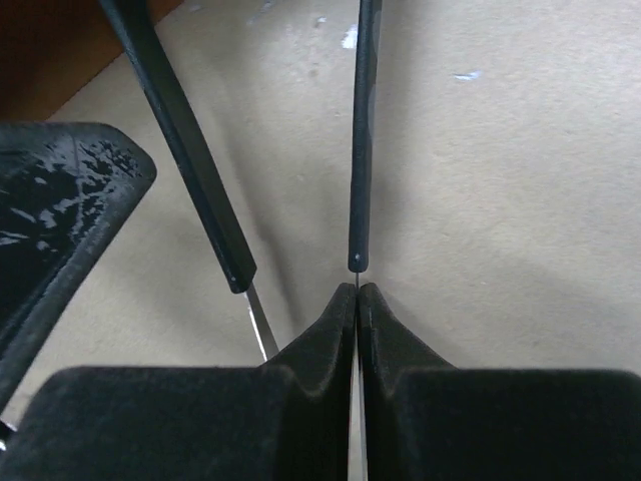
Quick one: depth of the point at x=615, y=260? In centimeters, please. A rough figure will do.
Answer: 12 cm
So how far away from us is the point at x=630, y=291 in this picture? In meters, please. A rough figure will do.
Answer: 0.12 m
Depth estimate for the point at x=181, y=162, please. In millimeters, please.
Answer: 133 mm
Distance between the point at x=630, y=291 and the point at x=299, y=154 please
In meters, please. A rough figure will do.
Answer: 0.11 m
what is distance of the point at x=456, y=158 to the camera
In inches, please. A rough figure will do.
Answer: 5 in
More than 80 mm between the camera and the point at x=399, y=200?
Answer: yes
